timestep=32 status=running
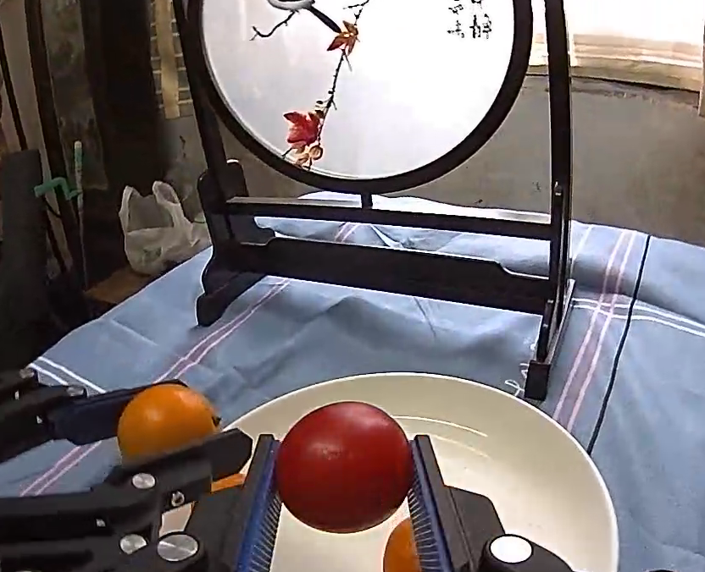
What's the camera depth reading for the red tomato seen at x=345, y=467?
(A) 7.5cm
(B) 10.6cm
B
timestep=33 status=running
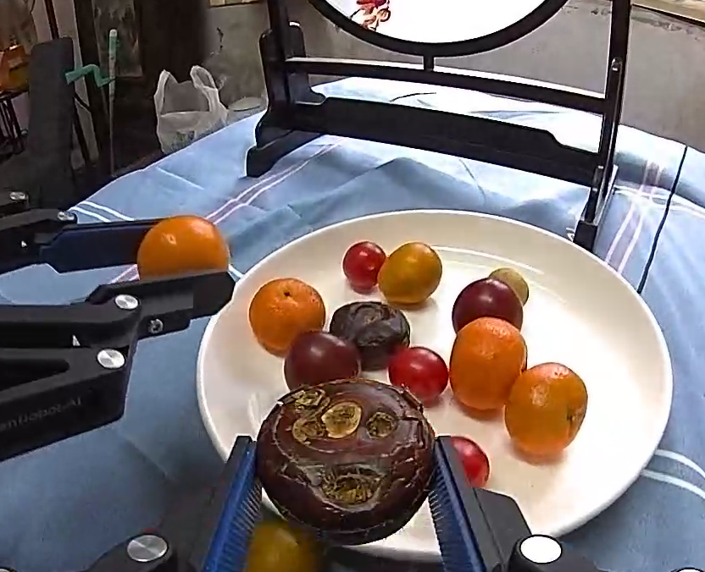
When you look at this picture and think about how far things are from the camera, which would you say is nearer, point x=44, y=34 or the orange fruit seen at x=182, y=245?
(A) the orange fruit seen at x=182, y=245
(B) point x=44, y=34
A
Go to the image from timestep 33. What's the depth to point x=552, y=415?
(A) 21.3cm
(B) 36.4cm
A
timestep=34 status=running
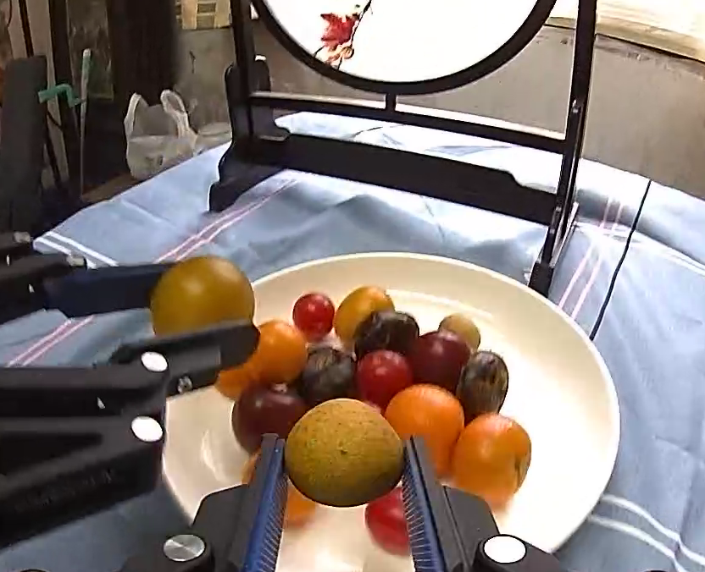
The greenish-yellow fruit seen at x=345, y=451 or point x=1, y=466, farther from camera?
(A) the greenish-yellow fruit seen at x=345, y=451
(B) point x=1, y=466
A
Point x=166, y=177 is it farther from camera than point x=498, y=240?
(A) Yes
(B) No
A
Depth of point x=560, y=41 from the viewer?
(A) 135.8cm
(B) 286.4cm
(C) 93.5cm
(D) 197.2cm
C
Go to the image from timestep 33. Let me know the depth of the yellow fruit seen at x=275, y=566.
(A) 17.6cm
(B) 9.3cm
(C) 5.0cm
A
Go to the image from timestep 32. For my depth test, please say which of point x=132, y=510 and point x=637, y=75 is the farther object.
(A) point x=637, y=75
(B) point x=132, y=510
A
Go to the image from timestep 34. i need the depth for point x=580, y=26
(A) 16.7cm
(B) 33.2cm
B
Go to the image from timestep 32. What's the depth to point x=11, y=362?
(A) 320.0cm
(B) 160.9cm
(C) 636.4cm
B
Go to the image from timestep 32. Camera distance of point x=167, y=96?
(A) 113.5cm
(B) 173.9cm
A
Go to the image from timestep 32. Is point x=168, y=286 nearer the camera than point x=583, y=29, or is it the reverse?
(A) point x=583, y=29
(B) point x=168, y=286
B
